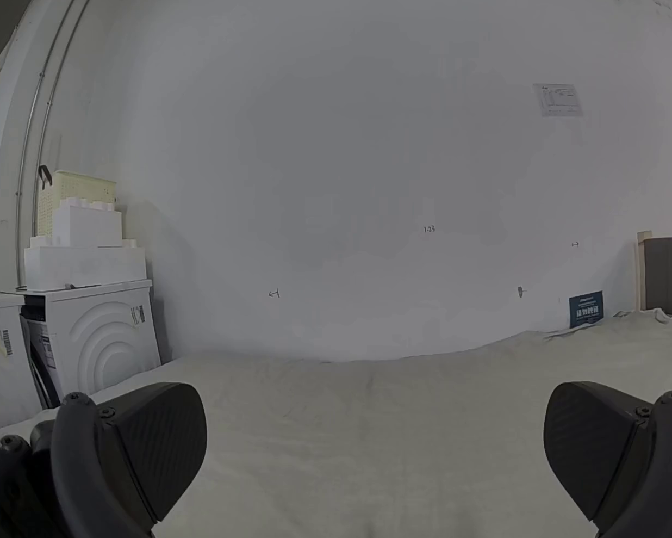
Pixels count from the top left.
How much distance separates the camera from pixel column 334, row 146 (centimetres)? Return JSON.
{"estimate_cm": 117.6}
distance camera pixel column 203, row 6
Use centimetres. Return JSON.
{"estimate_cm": 129.2}
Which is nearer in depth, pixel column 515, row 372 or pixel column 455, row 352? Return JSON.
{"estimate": "pixel column 515, row 372"}
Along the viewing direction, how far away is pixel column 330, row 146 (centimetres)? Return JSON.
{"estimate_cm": 118.0}
